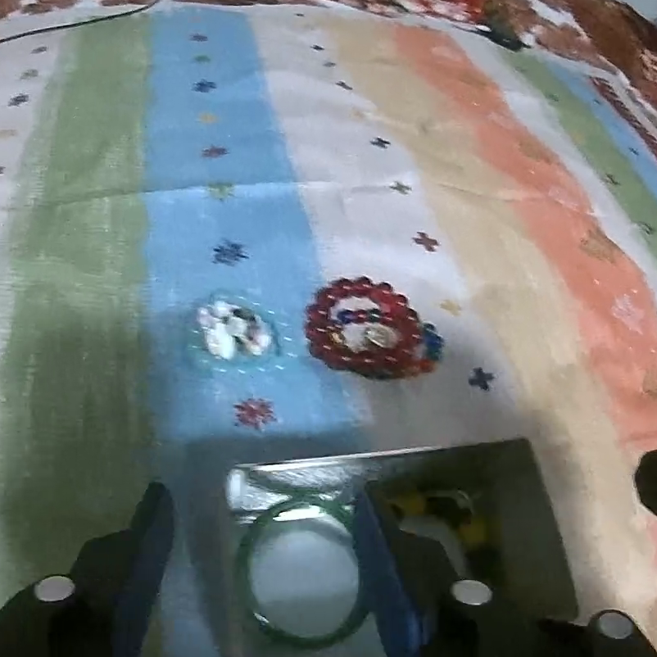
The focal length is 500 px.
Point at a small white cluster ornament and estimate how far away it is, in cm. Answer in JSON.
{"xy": [235, 329], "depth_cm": 29.6}
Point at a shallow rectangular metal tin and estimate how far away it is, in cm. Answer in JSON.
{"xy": [535, 491], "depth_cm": 19.8}
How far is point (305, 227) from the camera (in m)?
0.34
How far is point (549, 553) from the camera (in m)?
0.18
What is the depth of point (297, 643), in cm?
20.7
